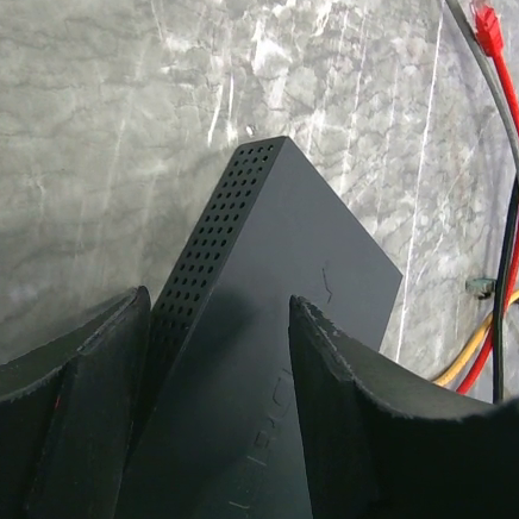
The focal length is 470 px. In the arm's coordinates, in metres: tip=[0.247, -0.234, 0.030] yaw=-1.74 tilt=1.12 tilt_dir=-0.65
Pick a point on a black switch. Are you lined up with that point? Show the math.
Black switch: pixel (273, 318)
Where the gripper would land, going straight down: (216, 304)
Offset right in the picture: about 0.021 m
Offset up in the picture: about -0.006 m
Picture right, in the arm's axes = (cos(yaw), sin(yaw)) = (cos(-1.74), sin(-1.74)) = (-0.168, -0.986)
Picture up, in the arm's axes = (-sin(yaw), cos(yaw)) = (0.986, -0.168)
Move = offset right * picture right + offset up * picture up = 0.021 * (-0.168, -0.986) + (-0.006) * (0.986, -0.168) = (-0.009, -0.020) m
Goal = tip + move = (0.247, -0.234) + (-0.009, -0.020) = (0.238, -0.254) m
Distance to move = sqrt((-0.009)^2 + (-0.020)^2) = 0.022 m
Lined up (within 0.02 m)? 0.022 >= 0.02, so no
